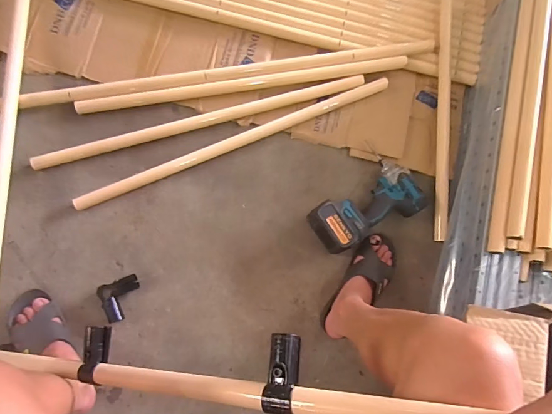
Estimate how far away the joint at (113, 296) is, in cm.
75.1
